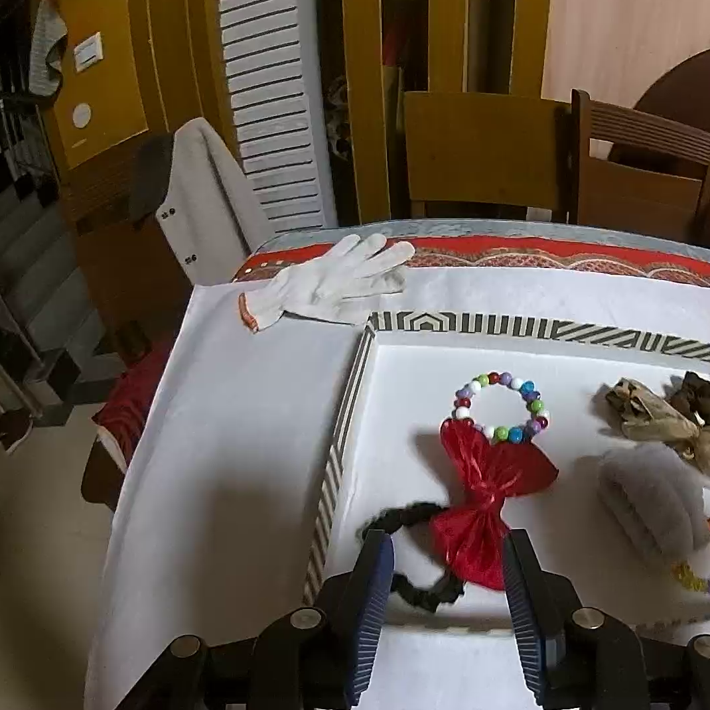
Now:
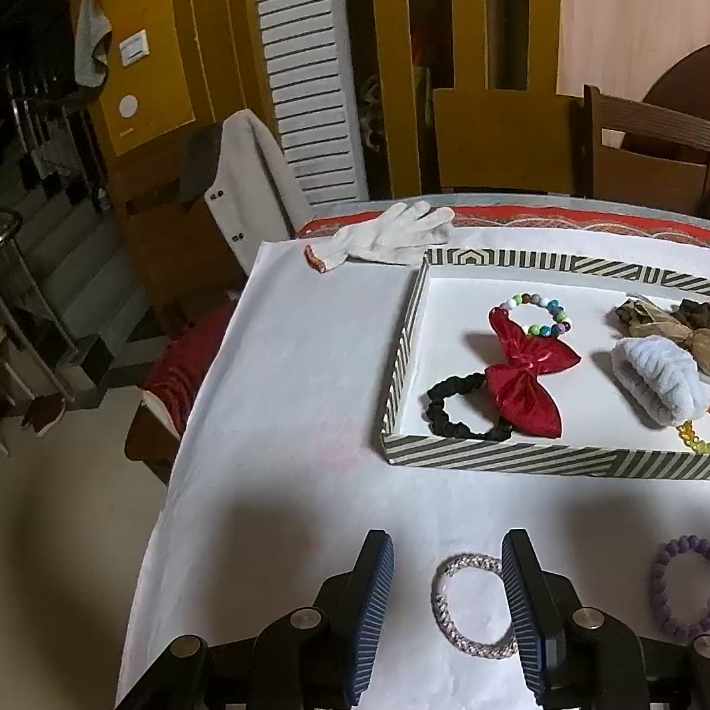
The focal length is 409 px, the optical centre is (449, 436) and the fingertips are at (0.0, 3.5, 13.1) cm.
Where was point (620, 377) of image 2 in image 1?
[605, 496]
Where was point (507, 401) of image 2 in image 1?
[460, 554]
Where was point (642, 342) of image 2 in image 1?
[637, 457]
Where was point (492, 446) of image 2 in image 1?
[440, 611]
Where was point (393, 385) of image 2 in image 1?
[319, 518]
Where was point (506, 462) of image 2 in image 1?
[457, 628]
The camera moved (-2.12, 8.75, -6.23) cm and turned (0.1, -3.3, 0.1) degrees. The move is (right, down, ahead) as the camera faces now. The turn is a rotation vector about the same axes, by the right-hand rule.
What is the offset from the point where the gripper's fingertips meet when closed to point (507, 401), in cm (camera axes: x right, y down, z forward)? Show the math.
Match in image 1: (460, 554)
Lens distortion: small
With the camera's turn undone = (460, 554) rotated by (-0.1, 3.3, -0.1) degrees = (484, 555)
Disparity in y = 555 - 401 = 154 px
Pixels from centre = 555 - 436 = 119 px
Depth = (focal length * move down - pixels from centre * move ahead) / disparity = (409 * 8.75 - 119 * (-6.23)) / 154 = (3578.75 - (-741.37)) / 154 = 4320.12 / 154 = 28.1 cm
Right of the camera = (x - centre x) * depth / focal length = (507 - 449) * 28.1 / 409 = 4.0 cm
Down from the camera = (y - centre y) * depth / focal length = (401 - 436) * 28.1 / 409 = -2.4 cm
Offset = (right, down, depth) - fingertips = (4.0, -2.4, 28.1) - (0.0, 3.5, 13.1) = (4.0, -5.9, 15.0) cm
Between the fingers? no
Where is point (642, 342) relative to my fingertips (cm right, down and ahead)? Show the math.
Match in image 1: (637, 457)
Lens distortion: too large to triangulate
Estimated depth ≈ 28.6 cm
Right of the camera ≈ 15.0 cm
Down from the camera ≈ -7.4 cm
Offset = (right, down, depth) - fingertips = (15.0, -7.4, 28.6) - (0.0, 3.5, 13.1) = (15.0, -10.9, 15.5) cm
Between the fingers? no
